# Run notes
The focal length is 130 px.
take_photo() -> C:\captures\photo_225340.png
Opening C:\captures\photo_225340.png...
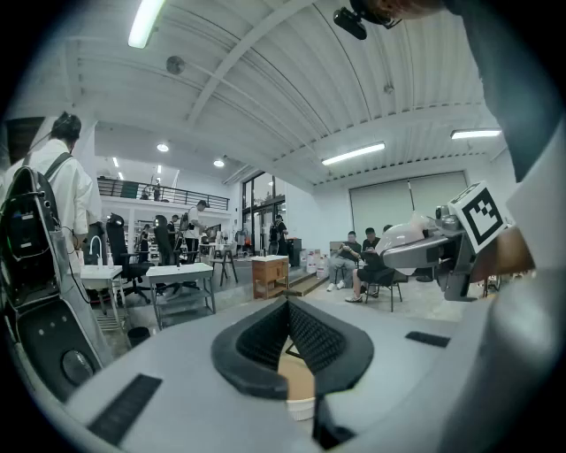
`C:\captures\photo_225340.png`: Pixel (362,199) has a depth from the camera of 3.6 m.
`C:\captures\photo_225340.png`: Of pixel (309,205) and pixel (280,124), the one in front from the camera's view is pixel (280,124).
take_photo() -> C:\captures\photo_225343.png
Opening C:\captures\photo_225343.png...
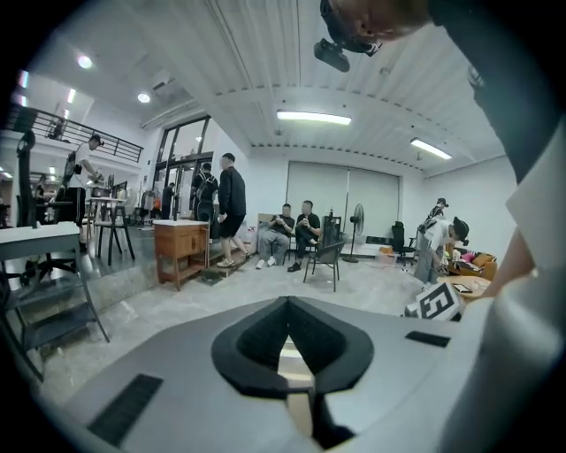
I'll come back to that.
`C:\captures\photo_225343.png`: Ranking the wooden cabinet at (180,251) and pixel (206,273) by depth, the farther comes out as pixel (206,273).
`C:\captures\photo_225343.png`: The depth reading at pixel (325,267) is 2.6 m.
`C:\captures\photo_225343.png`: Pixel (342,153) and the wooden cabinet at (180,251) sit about 4.2 m from each other.
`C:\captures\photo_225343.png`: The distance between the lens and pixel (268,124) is 2.4 m.
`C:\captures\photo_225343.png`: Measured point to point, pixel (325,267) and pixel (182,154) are 6.2 m apart.
